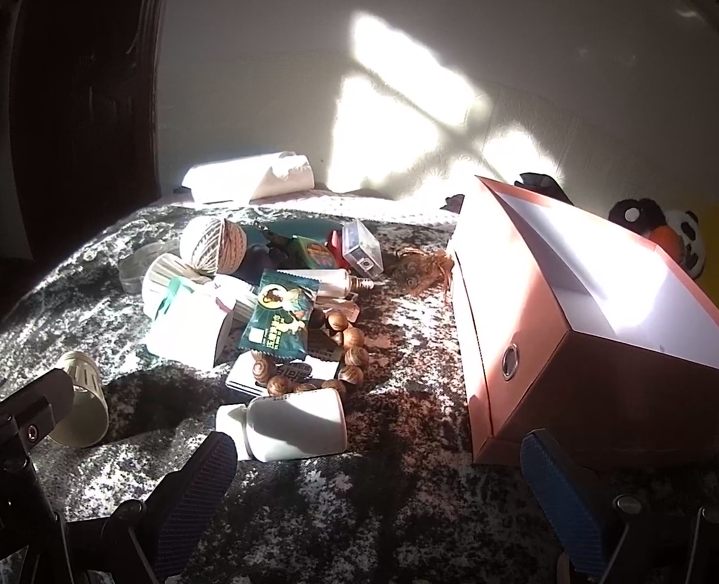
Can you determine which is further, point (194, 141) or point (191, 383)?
point (194, 141)

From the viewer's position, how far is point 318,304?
334 millimetres

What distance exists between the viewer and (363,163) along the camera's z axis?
0.72 meters

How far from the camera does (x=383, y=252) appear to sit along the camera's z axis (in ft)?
1.50

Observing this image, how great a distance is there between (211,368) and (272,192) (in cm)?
41.0

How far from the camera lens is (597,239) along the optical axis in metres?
0.39

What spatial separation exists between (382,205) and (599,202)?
0.53 meters

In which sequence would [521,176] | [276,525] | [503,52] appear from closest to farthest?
[276,525]
[503,52]
[521,176]

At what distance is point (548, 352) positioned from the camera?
0.518 feet

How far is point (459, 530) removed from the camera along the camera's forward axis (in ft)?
0.55

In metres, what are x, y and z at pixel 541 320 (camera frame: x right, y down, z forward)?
(0.103, 0.014, 0.175)

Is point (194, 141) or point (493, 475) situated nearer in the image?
point (493, 475)

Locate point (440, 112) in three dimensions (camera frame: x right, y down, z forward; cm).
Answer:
(16.2, -38.2, 63.8)

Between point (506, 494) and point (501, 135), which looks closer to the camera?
point (506, 494)

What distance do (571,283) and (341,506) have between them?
442mm

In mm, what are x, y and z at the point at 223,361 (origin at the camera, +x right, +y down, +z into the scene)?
(-115, 55, 269)

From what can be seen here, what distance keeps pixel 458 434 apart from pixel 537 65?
0.73 meters

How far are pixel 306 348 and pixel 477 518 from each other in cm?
17.8

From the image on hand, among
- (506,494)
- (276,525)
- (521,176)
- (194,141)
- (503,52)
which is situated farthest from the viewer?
(194,141)

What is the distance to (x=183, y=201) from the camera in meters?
0.58

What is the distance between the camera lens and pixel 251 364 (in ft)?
0.88

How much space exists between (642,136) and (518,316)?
76.0cm

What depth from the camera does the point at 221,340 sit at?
26.7 centimetres
